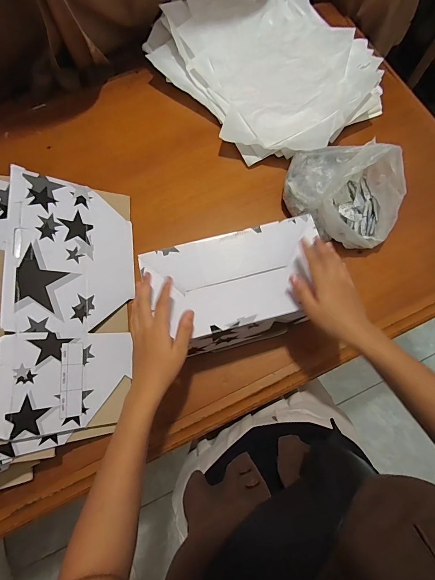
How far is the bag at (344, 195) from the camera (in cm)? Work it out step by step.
Endpoints: (282, 193), (406, 193)
True size ~ 21.6 cm
Apparent size = 406 - 282 = 124 px
Focal length ~ 310 px
Depth = focal length * true size / apparent size = 310 * 21.6 / 124 = 54.0 cm
